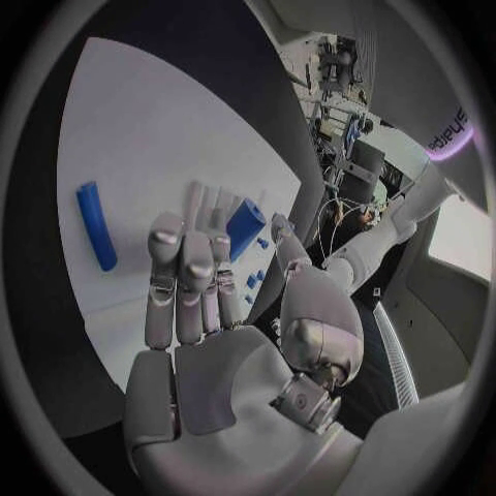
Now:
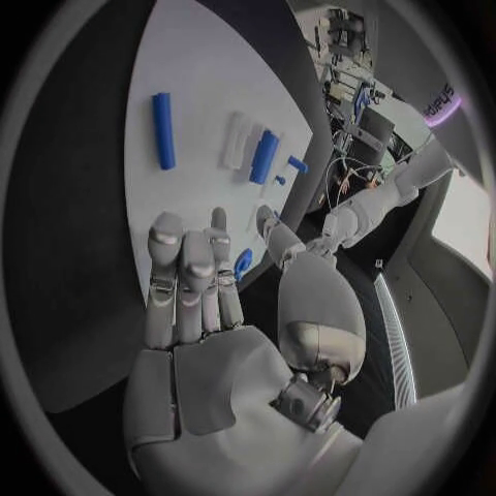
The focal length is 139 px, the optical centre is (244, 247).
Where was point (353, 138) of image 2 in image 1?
[345, 173]
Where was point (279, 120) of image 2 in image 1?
[257, 178]
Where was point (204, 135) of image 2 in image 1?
[151, 221]
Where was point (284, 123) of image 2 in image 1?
[264, 180]
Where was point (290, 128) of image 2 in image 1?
[273, 183]
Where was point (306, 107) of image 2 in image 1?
[292, 155]
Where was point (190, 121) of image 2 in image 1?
[130, 207]
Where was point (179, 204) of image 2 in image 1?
[133, 296]
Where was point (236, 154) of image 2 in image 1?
[198, 232]
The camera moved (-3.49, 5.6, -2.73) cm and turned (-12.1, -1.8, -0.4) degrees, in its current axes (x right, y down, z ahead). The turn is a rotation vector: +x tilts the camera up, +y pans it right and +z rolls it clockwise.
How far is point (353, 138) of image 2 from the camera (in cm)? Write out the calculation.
Same point in image 1: (345, 173)
Lens distortion: too large to triangulate
Estimated depth ~ 87.5 cm
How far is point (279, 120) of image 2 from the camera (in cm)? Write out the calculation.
Same point in image 1: (257, 178)
Lens distortion: too large to triangulate
Estimated depth ~ 19.4 cm
